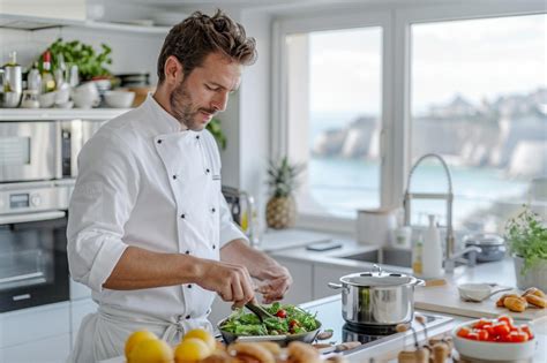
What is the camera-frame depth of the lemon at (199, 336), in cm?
188.9
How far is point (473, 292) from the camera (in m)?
2.893
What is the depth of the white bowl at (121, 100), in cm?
430.5
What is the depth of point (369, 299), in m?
2.369
